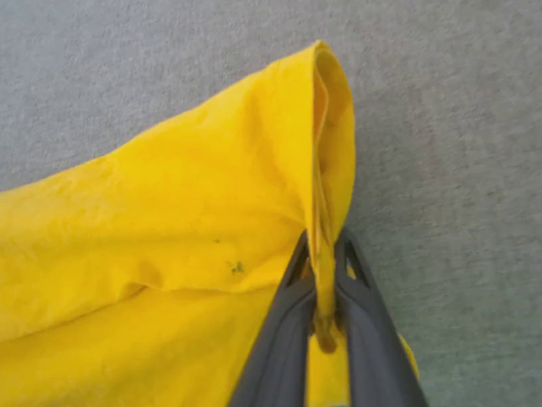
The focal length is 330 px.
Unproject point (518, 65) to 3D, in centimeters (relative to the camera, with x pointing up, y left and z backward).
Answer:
(5.8, -10.3, -12.1)

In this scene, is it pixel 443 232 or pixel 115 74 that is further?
pixel 115 74

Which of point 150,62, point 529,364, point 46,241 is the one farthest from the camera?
point 150,62

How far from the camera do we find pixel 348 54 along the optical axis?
14.8 cm

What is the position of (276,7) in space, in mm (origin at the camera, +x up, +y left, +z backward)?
(102, -2, -171)

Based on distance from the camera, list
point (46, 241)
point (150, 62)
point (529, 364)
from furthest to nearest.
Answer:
1. point (150, 62)
2. point (46, 241)
3. point (529, 364)

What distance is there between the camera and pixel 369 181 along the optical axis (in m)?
0.131

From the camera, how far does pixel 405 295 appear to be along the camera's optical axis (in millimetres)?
118

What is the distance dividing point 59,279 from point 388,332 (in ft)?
0.477

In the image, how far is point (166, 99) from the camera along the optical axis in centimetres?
17.7

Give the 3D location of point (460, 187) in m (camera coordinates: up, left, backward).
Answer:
(0.006, -0.073, -0.118)

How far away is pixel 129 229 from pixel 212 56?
0.312 ft

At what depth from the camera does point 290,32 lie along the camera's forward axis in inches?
6.42

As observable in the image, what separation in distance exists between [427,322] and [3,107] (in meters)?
0.266

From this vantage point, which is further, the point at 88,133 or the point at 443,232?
the point at 88,133

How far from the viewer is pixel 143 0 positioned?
21.1cm

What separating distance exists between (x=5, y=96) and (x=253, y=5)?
0.167 m

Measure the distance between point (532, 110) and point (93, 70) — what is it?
0.740 ft

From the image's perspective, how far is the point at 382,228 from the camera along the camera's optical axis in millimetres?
126

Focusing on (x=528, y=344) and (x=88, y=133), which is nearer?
(x=528, y=344)

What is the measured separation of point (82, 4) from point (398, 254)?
0.255 meters

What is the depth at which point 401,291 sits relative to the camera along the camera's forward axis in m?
0.119

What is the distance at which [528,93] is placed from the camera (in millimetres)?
117
